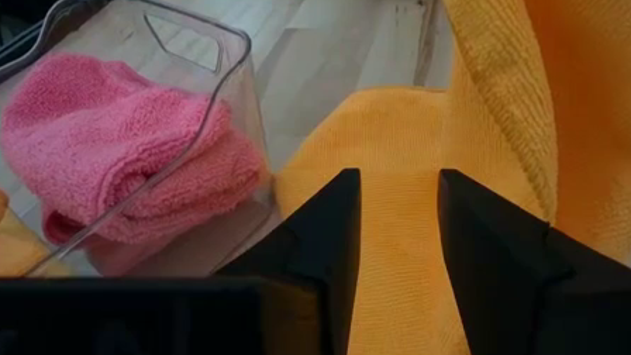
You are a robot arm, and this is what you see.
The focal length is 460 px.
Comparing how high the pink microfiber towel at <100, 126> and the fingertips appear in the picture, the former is higher.
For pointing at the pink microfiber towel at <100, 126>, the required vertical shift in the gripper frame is down.
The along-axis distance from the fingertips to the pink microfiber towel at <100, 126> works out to 127 millimeters.
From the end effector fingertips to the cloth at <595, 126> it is 91 millimeters.
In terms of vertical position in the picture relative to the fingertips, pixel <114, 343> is further down.
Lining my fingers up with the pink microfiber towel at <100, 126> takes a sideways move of 151 millimeters left.
